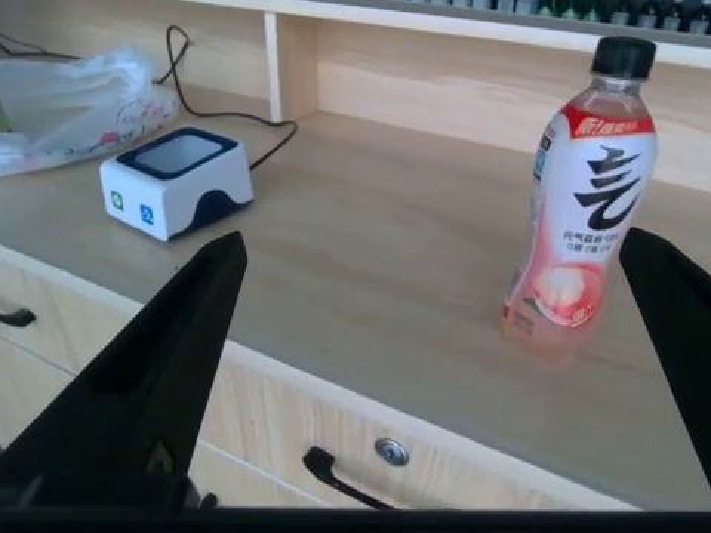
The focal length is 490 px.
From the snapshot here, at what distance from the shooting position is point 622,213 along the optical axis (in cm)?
24.7

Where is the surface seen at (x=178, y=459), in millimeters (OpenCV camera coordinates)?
(-29, 33, 85)

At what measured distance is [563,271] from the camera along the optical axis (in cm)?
27.3

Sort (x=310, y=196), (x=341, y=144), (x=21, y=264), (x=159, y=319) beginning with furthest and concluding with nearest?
(x=341, y=144)
(x=310, y=196)
(x=21, y=264)
(x=159, y=319)

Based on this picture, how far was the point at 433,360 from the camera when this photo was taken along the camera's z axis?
0.323m

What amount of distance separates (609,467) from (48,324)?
48.6 centimetres

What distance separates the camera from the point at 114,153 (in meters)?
0.623

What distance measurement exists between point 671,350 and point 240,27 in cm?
82.8

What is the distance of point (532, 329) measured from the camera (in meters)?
0.302

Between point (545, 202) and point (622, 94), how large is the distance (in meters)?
0.066

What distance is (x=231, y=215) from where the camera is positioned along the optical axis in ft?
1.616

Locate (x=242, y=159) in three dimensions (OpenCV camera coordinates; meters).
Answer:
(-0.107, -0.102, 0.476)

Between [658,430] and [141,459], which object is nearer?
[141,459]

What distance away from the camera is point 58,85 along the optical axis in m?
0.748

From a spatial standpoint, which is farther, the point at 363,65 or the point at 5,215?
the point at 363,65

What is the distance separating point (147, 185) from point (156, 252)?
0.056 metres

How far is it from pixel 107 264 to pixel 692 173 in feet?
2.126

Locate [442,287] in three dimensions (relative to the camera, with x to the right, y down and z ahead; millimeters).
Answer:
(70, 18, 392)

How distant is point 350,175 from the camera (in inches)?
22.89

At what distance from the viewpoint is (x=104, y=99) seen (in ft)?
2.440

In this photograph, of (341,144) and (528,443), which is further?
(341,144)

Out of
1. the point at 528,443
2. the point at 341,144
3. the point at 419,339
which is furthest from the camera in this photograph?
the point at 341,144

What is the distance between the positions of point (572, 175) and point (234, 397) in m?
0.275
